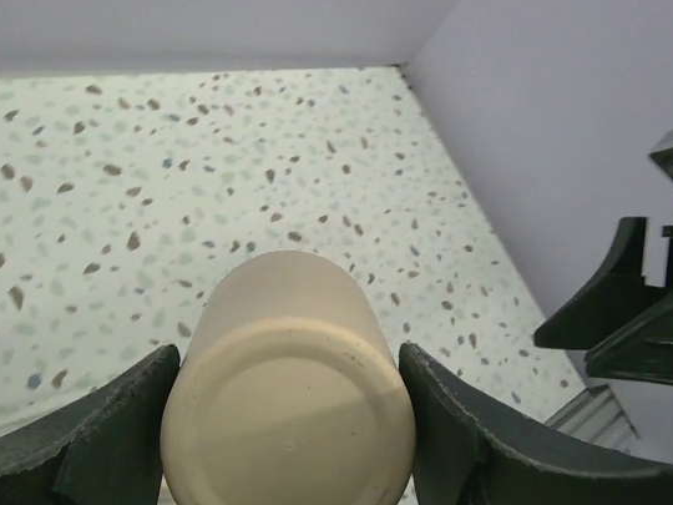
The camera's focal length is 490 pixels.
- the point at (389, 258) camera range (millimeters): 755
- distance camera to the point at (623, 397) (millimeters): 840
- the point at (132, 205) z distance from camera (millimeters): 591
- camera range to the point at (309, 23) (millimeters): 795
